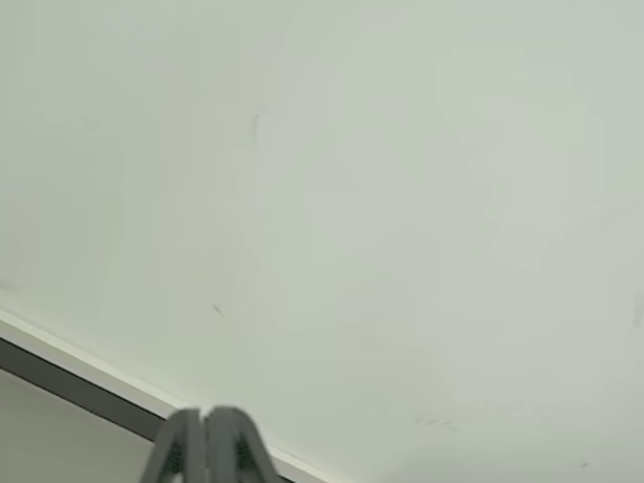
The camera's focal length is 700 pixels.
sensor-to-surface at <263, 60> distance ... 24 inches
distance from camera to the surface at <590, 342> ... 30 inches
distance camera to the surface at <19, 302> ... 27 inches
shallower of the surface at <367, 150> and the surface at <577, 335> ... The surface at <367, 150>
lens-to-surface at <12, 296> distance ... 26 inches
the surface at <419, 100> range from camera ... 25 inches
